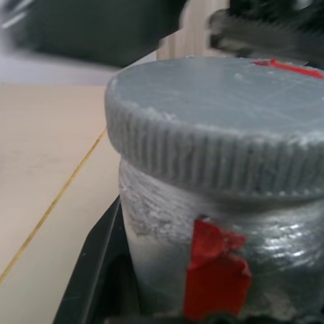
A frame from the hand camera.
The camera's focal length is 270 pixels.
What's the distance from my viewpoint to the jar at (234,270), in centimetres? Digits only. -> 5.9
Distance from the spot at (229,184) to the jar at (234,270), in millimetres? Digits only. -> 21
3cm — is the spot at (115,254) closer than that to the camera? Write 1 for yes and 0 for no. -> 0
